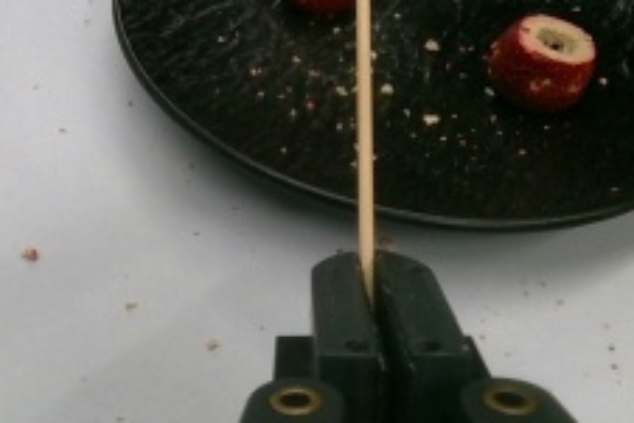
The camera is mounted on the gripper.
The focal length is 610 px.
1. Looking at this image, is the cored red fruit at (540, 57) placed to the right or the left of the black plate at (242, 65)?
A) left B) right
B
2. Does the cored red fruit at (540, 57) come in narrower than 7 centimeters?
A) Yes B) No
A
